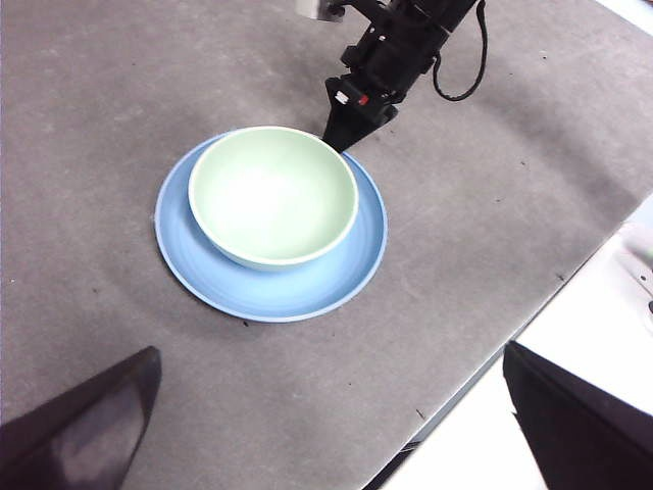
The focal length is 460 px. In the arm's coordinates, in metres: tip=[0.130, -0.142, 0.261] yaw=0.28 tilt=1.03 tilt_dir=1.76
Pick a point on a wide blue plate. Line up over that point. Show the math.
Wide blue plate: at (306, 291)
Where the gripper would land: below the picture
Error right in the picture ~ 0.009 m
Error up in the picture ~ 0.164 m
Picture right, in the arm's axes = (cos(yaw), sin(yaw)) = (cos(0.28), sin(0.28)) = (0.961, 0.276)
Picture up, in the arm's axes = (-sin(yaw), cos(yaw)) = (-0.276, 0.961)
Move = error right * picture right + error up * picture up = 0.009 * (0.961, 0.276) + 0.164 * (-0.276, 0.961) = (-0.037, 0.160) m
New position = tip + move = (0.130, -0.142) + (-0.037, 0.160) = (0.093, 0.018) m
Length of the move = sqrt((-0.037)**2 + 0.160**2) = 0.164 m
Lined up before the move (within 0.02 m)? 0.164 >= 0.02, so no
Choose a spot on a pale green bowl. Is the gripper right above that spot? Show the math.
Pale green bowl: at (273, 194)
Where the gripper would land: below the picture
Error right in the picture ~ -0.028 m
Error up in the picture ~ 0.262 m
Picture right, in the arm's axes = (cos(yaw), sin(yaw)) = (cos(0.28), sin(0.28)) = (0.961, 0.276)
Picture up, in the arm's axes = (-sin(yaw), cos(yaw)) = (-0.276, 0.961)
Move = error right * picture right + error up * picture up = -0.028 * (0.961, 0.276) + 0.262 * (-0.276, 0.961) = (-0.099, 0.244) m
New position = tip + move = (0.130, -0.142) + (-0.099, 0.244) = (0.031, 0.102) m
Length of the move = sqrt((-0.099)**2 + 0.244**2) = 0.263 m
Lined up (within 0.02 m)? 0.263 >= 0.02, so no
